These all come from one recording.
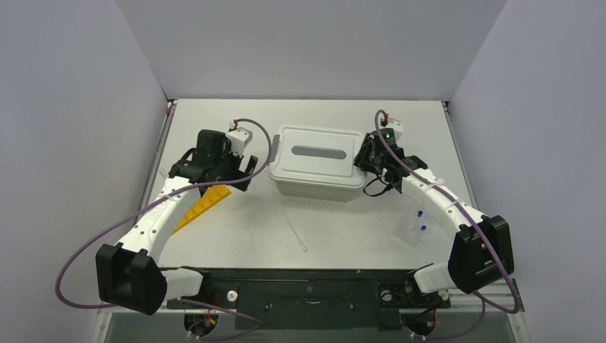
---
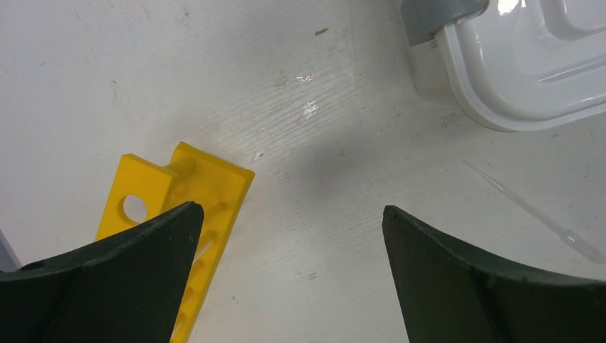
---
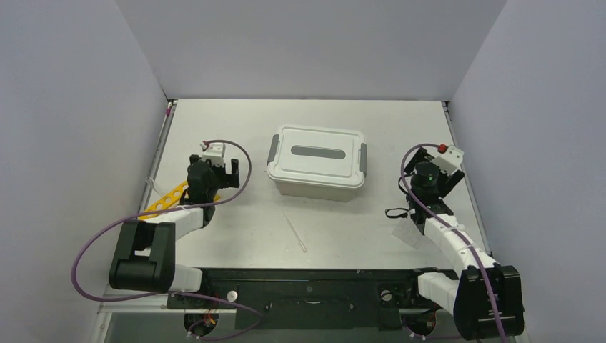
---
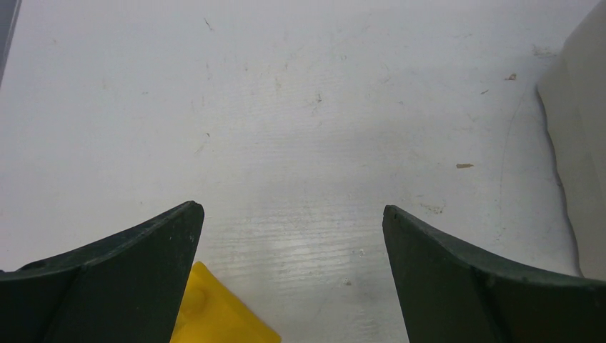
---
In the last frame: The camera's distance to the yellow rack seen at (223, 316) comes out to 19.7 cm.
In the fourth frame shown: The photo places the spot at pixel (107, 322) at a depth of 7.9 cm.
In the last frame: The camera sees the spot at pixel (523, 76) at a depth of 25.4 cm.
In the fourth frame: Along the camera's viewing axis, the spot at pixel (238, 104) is 26.1 cm out.
